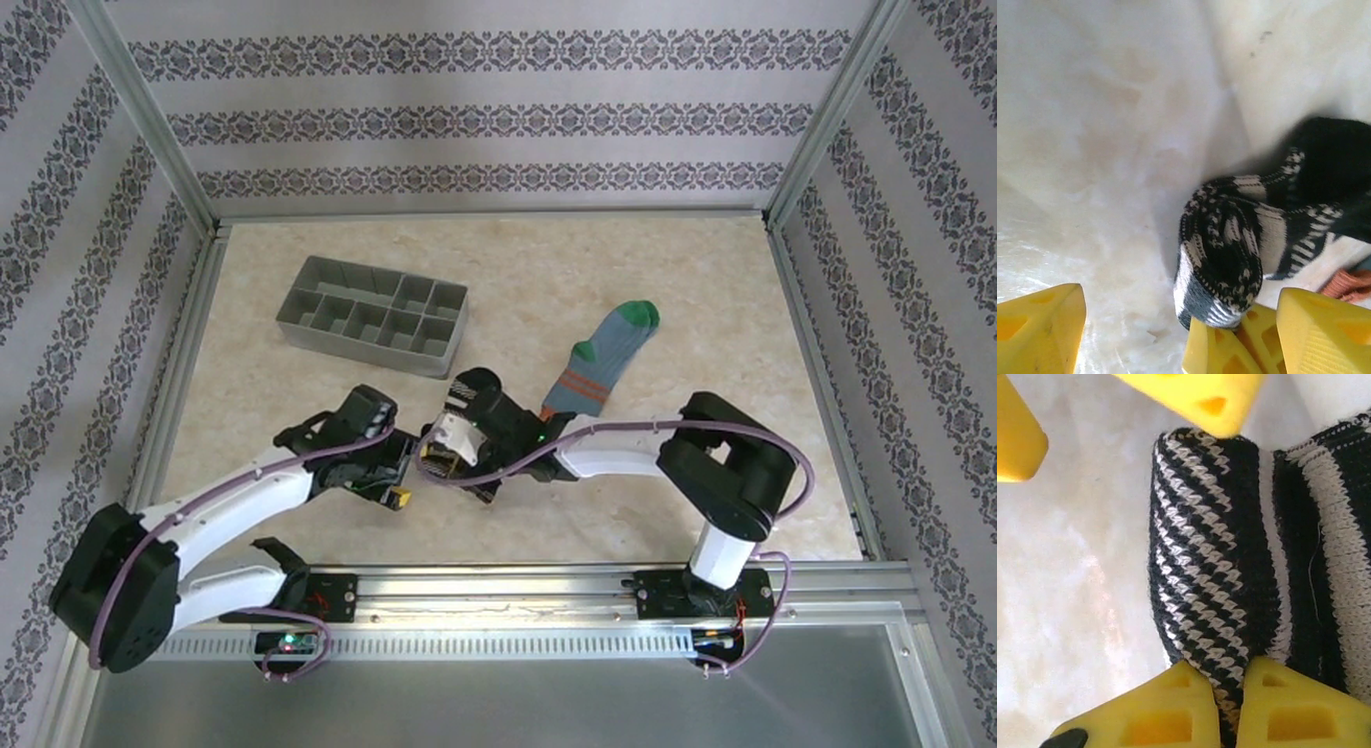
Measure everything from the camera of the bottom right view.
Need the vertical delta between the gripper's pointing axis and the black-and-white striped sock at 1228,588 in gripper coordinates. (Unit: centimetres) Roughly is fine. Reply in plain English. You need 3 cm up.
